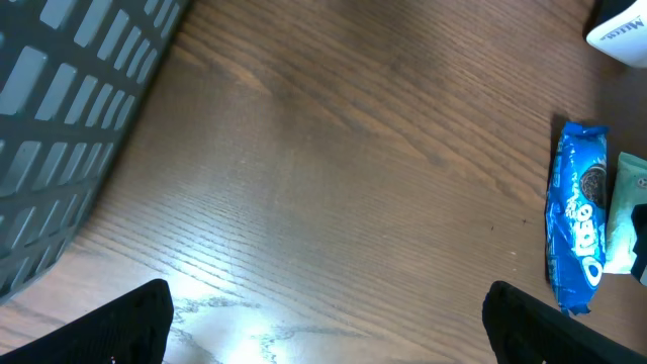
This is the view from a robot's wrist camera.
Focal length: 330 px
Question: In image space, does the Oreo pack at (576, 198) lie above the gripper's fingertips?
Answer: Yes.

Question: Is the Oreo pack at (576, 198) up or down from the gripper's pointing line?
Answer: The gripper should go down.

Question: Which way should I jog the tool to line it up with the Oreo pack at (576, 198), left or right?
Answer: The Oreo pack at (576, 198)? right.

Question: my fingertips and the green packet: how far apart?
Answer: About 15.9 in.

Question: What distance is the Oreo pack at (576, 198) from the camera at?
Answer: I'd estimate 13.1 in.

